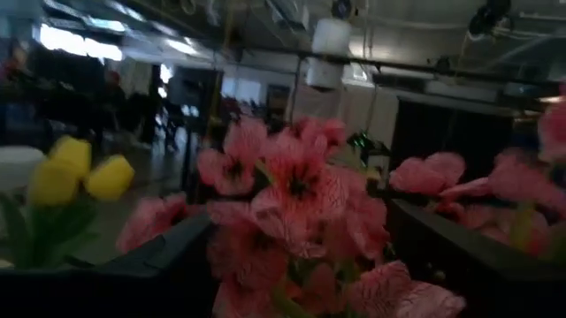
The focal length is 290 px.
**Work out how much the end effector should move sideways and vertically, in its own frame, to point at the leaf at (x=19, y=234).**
10 inches left / 4 inches down

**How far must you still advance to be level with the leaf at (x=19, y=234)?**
roughly 5 inches

